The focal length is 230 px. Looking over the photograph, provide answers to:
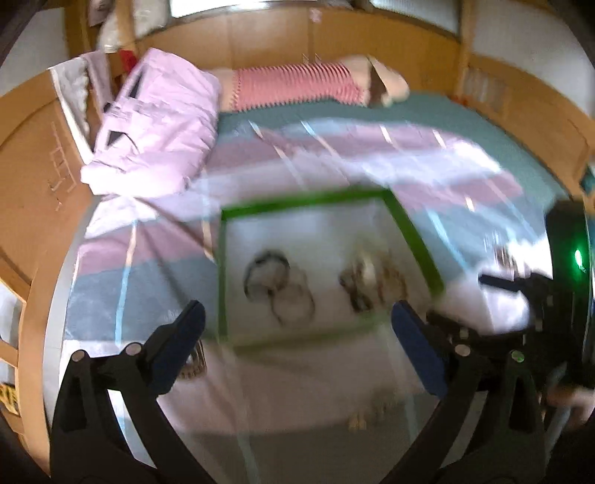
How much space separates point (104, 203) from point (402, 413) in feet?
2.67

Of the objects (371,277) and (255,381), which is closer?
(255,381)

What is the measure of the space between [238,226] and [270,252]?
7.0 centimetres

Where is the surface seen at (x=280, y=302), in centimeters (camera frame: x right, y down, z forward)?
(-2.3, 9.2, 30.9)

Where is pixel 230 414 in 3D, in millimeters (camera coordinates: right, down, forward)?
(-82, 217, 207)

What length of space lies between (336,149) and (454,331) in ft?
1.78

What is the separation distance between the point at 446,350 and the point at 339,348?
0.22 metres

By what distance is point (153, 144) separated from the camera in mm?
461

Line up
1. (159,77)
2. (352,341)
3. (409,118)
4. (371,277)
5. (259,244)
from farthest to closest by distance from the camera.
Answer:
(409,118) > (159,77) > (259,244) > (371,277) > (352,341)

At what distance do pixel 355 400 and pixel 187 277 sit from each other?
30.7 centimetres

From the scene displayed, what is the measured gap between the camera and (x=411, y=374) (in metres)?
0.23

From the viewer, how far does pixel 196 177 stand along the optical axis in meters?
0.51

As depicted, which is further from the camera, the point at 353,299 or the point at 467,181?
the point at 467,181

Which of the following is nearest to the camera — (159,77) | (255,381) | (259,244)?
(255,381)

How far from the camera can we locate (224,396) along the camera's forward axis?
223mm

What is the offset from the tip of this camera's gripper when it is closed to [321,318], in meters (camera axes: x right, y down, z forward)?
(0.032, 0.074, 0.161)

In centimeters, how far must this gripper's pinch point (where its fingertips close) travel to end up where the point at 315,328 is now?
17.7

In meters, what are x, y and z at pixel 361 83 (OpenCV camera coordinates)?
(0.273, -0.653, 0.789)

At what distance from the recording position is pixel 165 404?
8.06 inches

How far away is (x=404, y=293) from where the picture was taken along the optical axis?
11.87 inches

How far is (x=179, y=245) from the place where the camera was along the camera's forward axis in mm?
380

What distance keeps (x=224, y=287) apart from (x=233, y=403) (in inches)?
5.95

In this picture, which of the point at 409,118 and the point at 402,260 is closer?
the point at 402,260

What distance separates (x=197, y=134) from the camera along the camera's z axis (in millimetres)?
527

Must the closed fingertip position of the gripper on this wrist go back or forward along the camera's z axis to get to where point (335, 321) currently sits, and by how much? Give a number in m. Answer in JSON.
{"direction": "forward", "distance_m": 0.158}

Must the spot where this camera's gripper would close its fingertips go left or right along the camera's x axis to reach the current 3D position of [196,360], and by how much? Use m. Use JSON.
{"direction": "left", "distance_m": 0.135}

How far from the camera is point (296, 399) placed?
0.22 meters
